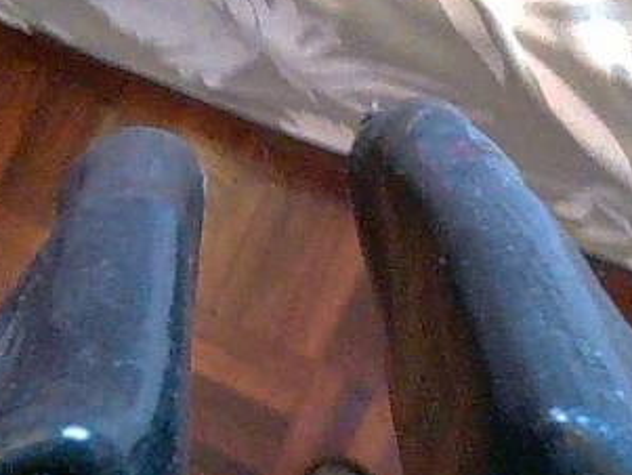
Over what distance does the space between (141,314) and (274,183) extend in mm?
628

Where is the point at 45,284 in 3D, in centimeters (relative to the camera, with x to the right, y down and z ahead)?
(-2.2, 0.4, 6.5)

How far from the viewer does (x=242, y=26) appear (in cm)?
36.1

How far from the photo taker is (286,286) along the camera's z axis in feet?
2.252

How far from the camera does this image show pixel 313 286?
2.245ft

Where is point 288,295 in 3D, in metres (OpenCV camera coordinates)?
(-0.025, 0.047, 0.686)

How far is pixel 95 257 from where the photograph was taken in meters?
0.066

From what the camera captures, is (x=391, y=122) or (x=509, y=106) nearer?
(x=391, y=122)

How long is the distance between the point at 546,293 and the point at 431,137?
0.97 inches

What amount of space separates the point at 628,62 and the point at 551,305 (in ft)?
0.794

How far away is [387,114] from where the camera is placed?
0.309ft

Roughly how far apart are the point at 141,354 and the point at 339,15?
27.1cm

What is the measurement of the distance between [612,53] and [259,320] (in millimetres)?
450

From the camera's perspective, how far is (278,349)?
0.687 m

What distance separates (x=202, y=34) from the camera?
0.405 m

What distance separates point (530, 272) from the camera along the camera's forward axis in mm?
66

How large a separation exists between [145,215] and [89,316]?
0.013m

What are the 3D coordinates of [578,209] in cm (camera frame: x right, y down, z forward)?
(12.4, -1.4, 41.0)

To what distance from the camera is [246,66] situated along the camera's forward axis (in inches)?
16.79
